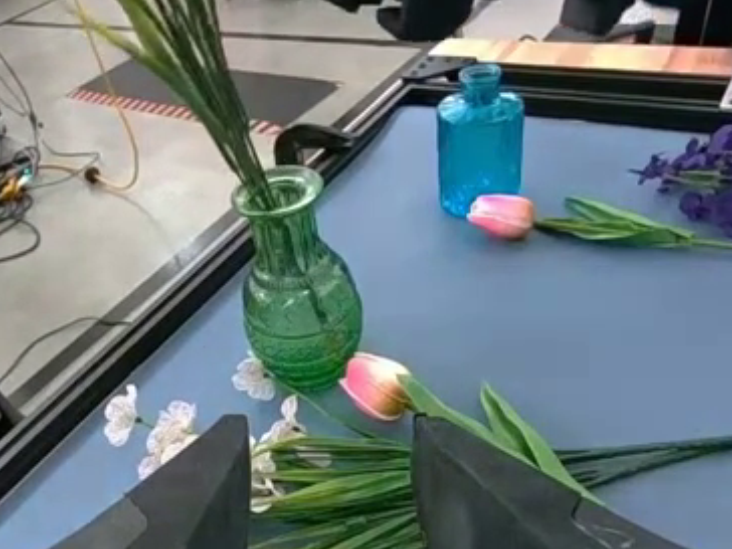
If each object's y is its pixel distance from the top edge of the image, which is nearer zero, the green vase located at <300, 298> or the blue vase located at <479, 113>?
The blue vase
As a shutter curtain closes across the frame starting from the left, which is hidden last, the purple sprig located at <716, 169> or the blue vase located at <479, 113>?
The purple sprig
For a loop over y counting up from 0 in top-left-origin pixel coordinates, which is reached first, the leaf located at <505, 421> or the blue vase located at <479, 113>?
The blue vase
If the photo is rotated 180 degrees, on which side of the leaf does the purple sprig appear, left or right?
Left
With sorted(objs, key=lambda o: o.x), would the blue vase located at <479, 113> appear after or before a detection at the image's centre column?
After
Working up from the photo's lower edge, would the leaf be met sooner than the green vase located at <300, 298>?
Yes
